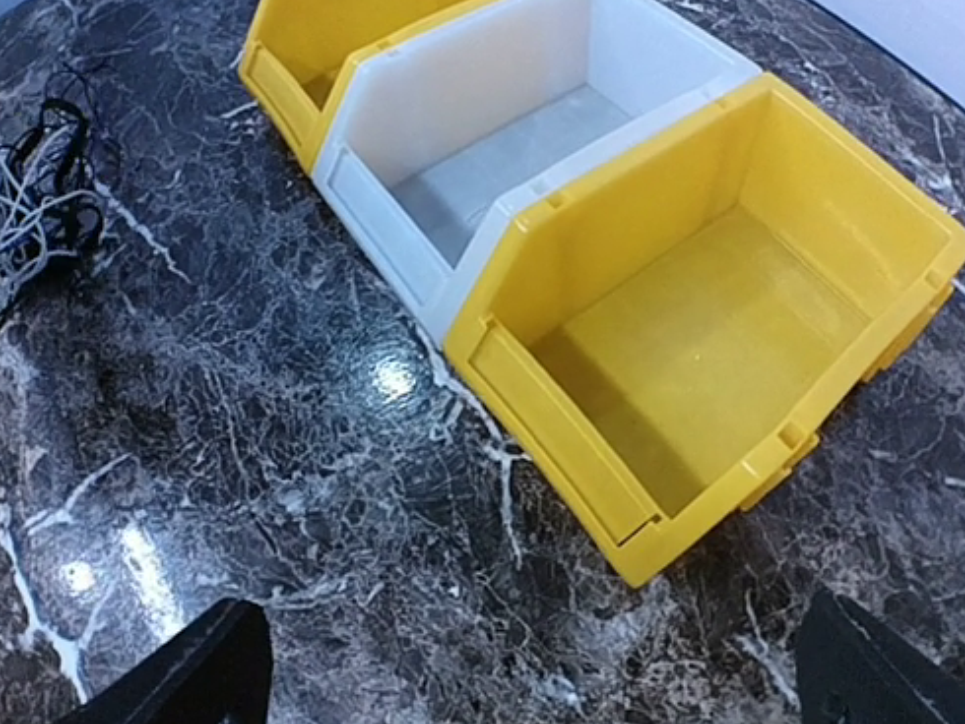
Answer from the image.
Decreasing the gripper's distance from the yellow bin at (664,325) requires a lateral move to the right.
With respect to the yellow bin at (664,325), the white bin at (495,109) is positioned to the left in the frame.
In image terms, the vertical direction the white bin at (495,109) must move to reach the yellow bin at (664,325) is down.
